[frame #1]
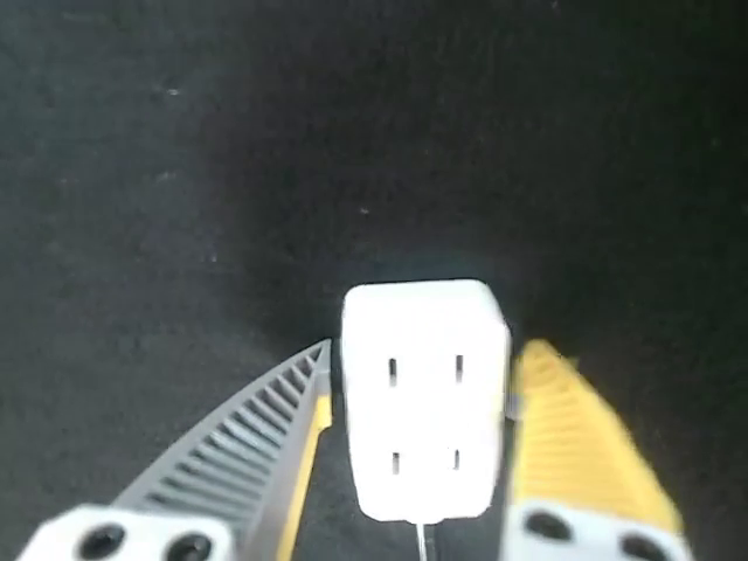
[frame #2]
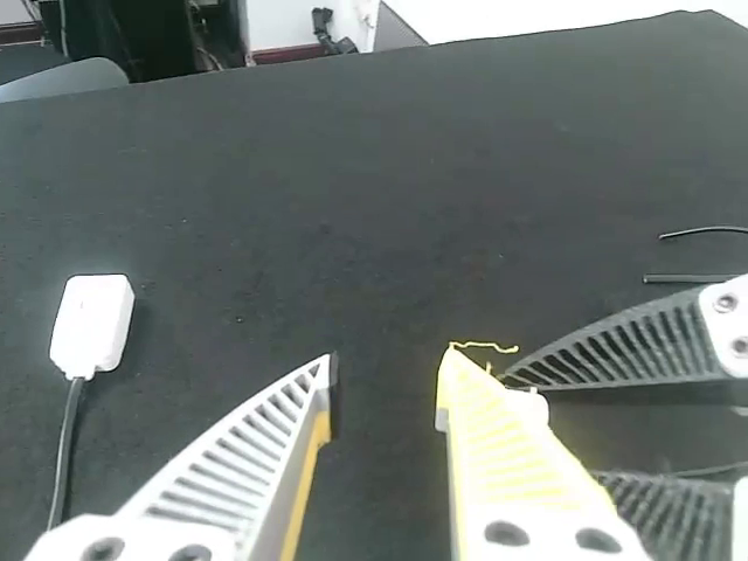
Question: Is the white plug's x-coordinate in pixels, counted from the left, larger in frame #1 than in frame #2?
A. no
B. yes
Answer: B. yes

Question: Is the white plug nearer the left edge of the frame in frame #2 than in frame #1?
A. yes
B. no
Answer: A. yes

